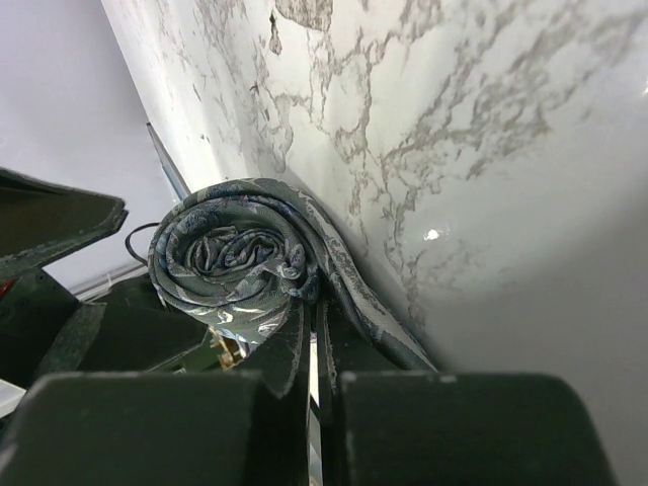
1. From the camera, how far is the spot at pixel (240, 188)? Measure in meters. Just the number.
0.142
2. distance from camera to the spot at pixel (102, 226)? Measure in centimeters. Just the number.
12.3
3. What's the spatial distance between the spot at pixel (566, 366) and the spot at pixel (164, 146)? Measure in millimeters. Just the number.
527
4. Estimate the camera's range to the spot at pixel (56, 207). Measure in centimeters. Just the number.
12.5
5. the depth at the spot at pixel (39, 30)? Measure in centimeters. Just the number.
47.1
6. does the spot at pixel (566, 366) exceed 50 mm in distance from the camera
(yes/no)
Yes
